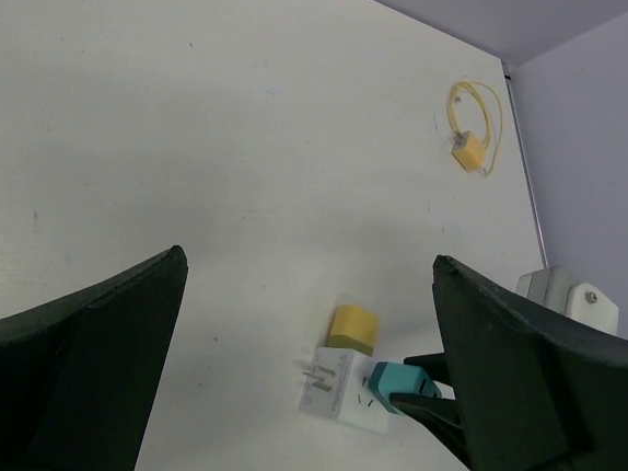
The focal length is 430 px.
* **point-to-point distance the teal plug at (391, 378)–the yellow plug at (469, 150):** 38.8cm
* **the yellow plug at (469, 150) measured width:** 5.5cm
* **the teal plug at (391, 378) distance to camera:** 33.5cm
